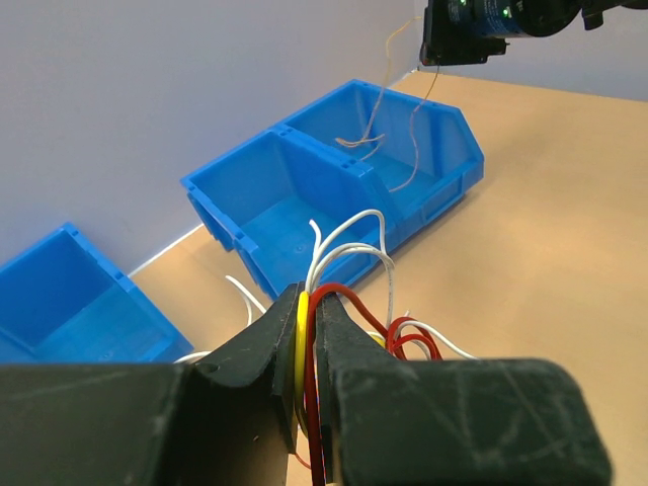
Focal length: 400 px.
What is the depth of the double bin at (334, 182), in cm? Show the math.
Physical size ≈ 35.3 cm
Edge pixels: (228, 250), (462, 113)
Size in the image = √((462 − 228)² + (250 − 113)²) = 271 px
Distance from the camera = focal length × physical size / size in the image = 400 × 35.3 / 271 = 52.1 cm
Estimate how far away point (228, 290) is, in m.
0.511
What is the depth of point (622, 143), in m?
0.524
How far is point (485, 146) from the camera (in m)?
0.589
